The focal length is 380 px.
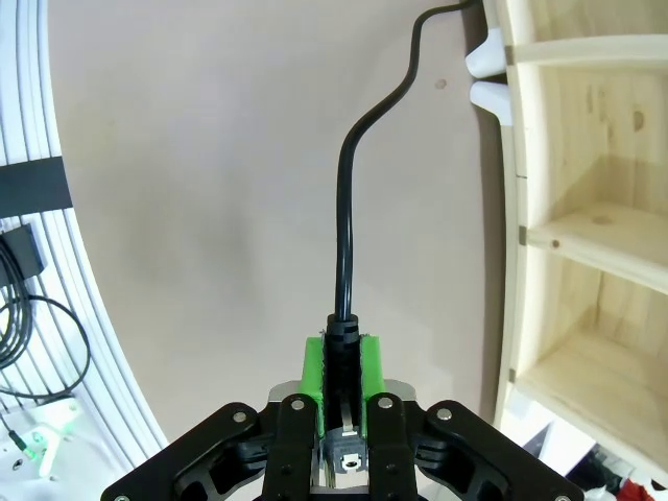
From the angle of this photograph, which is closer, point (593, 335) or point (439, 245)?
point (439, 245)

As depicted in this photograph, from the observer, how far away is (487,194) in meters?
0.41

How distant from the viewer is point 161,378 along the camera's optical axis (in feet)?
0.99

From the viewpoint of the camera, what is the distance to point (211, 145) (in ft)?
0.89

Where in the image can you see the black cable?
[344,208]

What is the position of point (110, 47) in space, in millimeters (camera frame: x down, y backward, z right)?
(-159, -216, -172)

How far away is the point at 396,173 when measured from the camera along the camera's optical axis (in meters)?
0.35

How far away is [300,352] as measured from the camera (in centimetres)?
35.5

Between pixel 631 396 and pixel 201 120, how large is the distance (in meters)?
0.54

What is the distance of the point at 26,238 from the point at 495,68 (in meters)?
0.54

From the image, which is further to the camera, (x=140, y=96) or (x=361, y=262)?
(x=361, y=262)

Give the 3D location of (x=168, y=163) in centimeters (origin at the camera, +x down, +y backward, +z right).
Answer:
(-7.2, -26.1, -12.9)

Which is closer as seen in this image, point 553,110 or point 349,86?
point 349,86

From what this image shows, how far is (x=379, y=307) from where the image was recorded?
1.252 ft

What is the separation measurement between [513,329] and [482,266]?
85 mm

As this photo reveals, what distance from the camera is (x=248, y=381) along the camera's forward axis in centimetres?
34.0

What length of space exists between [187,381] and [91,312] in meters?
0.17

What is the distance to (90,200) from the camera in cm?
24.1
